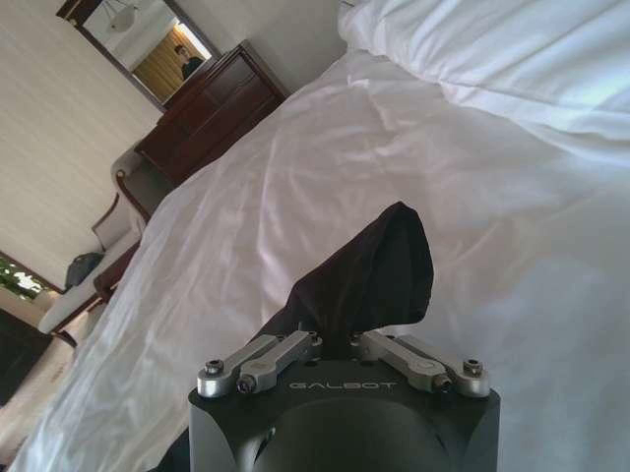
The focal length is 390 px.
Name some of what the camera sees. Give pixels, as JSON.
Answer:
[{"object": "clothes", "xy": [379, 270]}]

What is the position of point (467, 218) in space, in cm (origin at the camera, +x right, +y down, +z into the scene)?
(15.3, -2.0, 37.8)

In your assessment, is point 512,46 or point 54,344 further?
point 54,344

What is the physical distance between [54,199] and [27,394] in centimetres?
188.2

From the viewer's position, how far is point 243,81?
278.6 centimetres

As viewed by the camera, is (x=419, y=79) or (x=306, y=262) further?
(x=419, y=79)

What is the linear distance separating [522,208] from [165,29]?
334.0cm

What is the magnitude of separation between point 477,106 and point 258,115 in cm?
262.6

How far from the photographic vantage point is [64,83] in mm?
3135

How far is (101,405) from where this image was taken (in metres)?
0.64

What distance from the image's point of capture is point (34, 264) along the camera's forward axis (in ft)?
13.06

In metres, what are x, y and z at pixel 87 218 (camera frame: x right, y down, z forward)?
(-2.201, -0.204, 3.762)

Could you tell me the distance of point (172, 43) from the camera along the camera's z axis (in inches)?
118.66

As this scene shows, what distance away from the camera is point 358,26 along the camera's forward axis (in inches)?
39.01

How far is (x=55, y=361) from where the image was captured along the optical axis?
376.6cm

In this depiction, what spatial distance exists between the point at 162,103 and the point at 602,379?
3.53m

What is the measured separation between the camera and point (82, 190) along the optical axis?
11.851 feet
